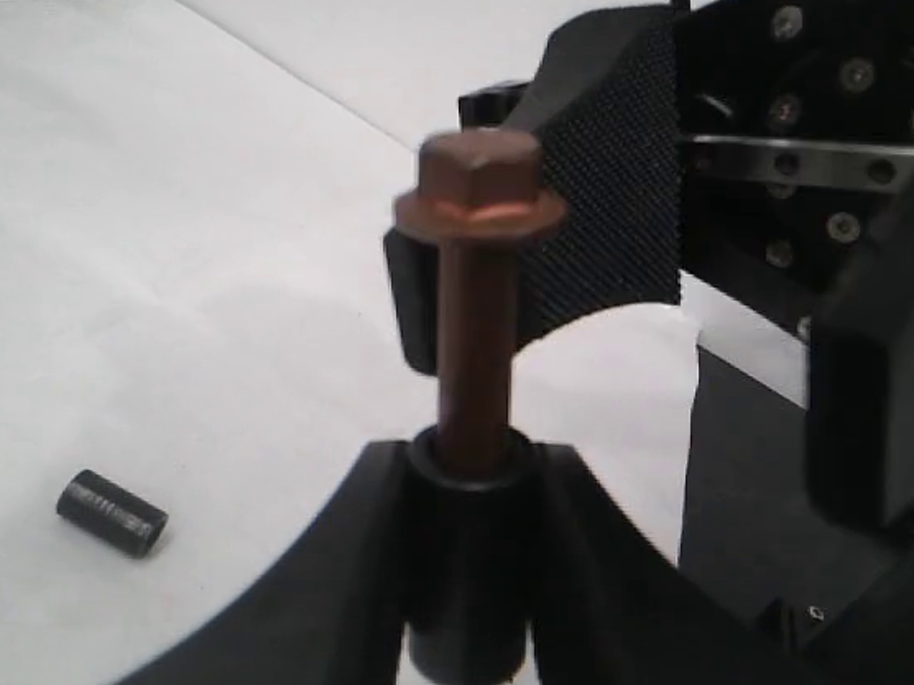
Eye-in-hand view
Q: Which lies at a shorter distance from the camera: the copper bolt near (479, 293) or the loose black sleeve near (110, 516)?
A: the copper bolt
